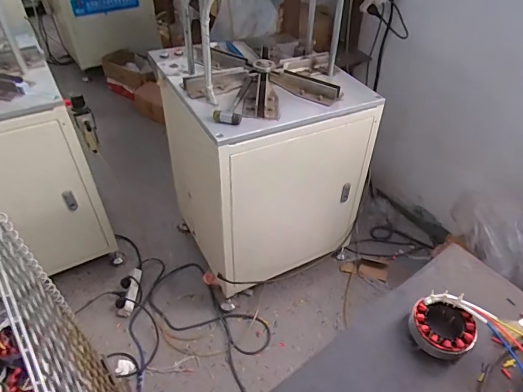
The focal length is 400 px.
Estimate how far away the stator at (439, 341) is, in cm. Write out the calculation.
Edges: (408, 328), (476, 328)
True size ≈ 9.8 cm
Size in the image = 476 - 408 = 68 px
Distance = focal length · true size / size in the image = 400 · 9.8 / 68 = 57.6 cm
